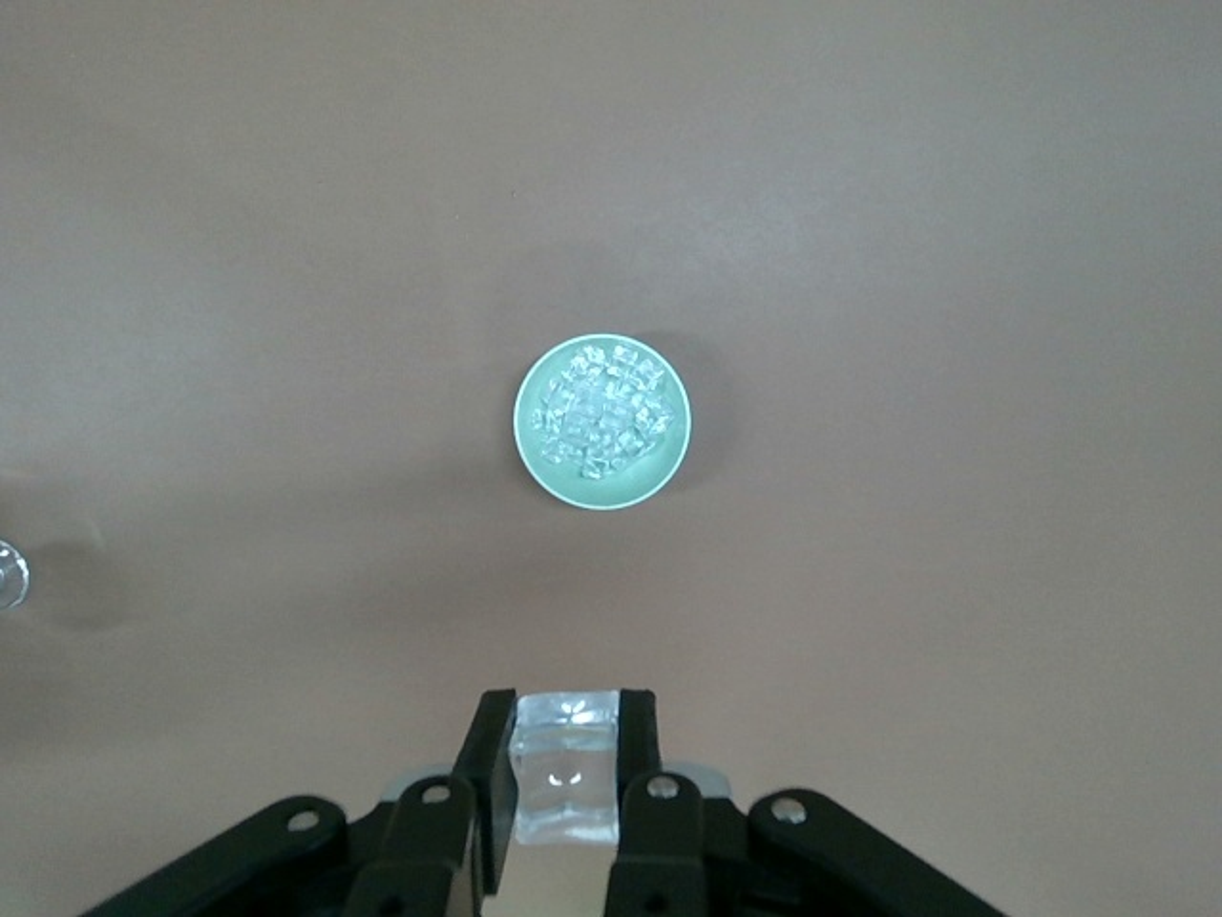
Q1. what's the real distance the glassy ice cube at x=566, y=734 to the pale green bowl at x=642, y=478
Tell me briefly.
A1. About 45.1cm, straight-line.

Q2. Planning a pinch grasp: is the pale green bowl narrower than the 10cm finger gap?
A2. no

Q3. Between the glassy ice cube at x=566, y=734 and the pale green bowl, which is further from where the shot was taken? Answer in a sentence.
A3. The pale green bowl is deeper.

